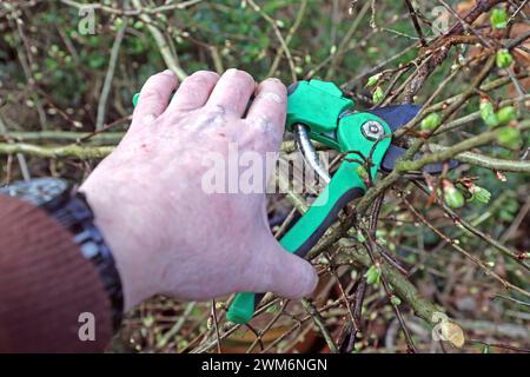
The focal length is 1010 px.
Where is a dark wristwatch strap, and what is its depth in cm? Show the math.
Location: (92, 249)
Edges: (70, 197), (120, 323)
Span in pixels = sqrt((120 - 70)^2 + (323 - 197)^2) = 136 px
Real span: about 6.5 cm
Distance from the camera = focal length * real span / span in pixels = 1010 * 6.5 / 136 = 48.3 cm
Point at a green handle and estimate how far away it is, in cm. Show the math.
Location: (307, 230)
Edges: (231, 321), (357, 164)
Span in pixels = sqrt((357 - 231)^2 + (321 - 164)^2) = 201 px
Real span: about 11.3 cm
Distance from the camera = focal length * real span / span in pixels = 1010 * 11.3 / 201 = 56.8 cm
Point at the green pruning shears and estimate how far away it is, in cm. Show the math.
Location: (348, 182)
Edges: (244, 323), (373, 108)
Span in pixels = sqrt((373 - 244)^2 + (323 - 108)^2) = 251 px
Real span: about 14.6 cm
Distance from the camera = focal length * real span / span in pixels = 1010 * 14.6 / 251 = 58.7 cm
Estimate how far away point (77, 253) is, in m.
0.48
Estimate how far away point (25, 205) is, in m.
0.49
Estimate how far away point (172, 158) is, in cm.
53.5
